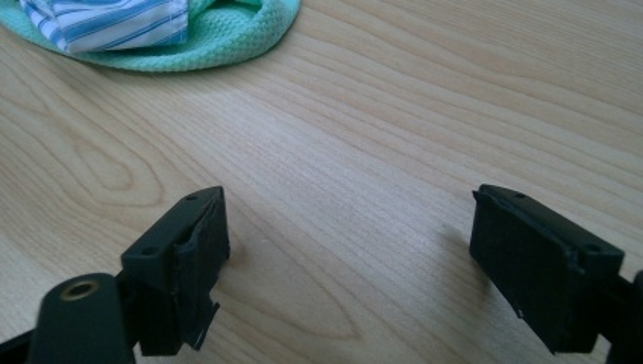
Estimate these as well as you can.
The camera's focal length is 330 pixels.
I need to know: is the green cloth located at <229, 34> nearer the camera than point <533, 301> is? no
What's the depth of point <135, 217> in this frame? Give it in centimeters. roughly 10.8 cm
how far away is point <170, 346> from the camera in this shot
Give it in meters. roughly 0.062 m
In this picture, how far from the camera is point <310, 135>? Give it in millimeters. roughly 124 mm
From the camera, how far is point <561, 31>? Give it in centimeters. roughly 15.4 cm
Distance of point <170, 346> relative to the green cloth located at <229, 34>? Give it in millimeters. roughly 126 mm
